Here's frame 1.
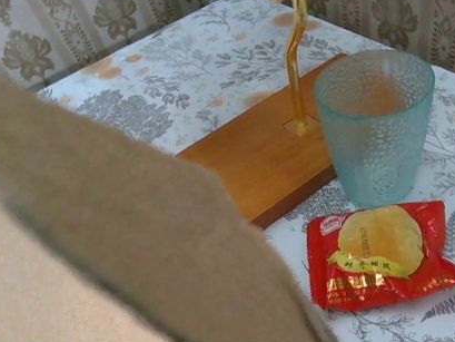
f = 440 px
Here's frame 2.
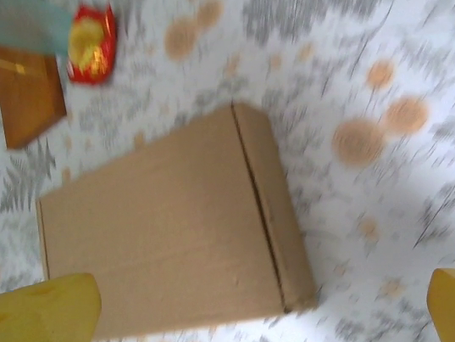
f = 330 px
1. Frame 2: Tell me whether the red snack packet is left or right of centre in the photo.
left
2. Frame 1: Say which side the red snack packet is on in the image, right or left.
right
